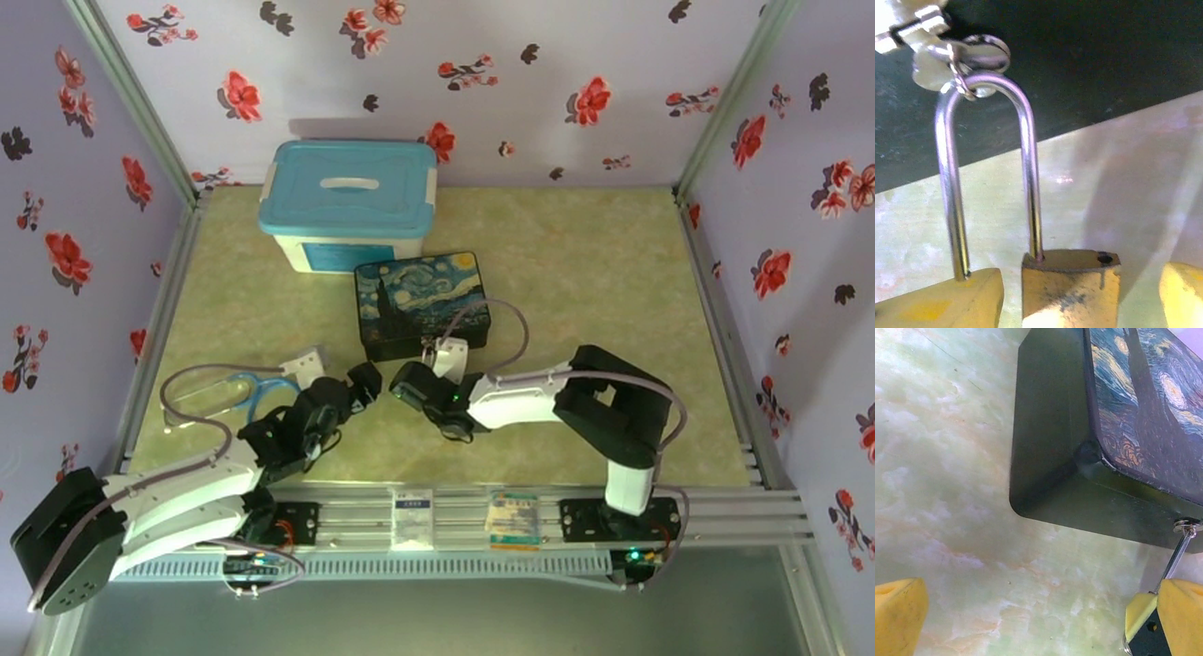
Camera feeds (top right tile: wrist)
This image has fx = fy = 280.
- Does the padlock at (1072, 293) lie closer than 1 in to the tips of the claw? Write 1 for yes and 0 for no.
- 1
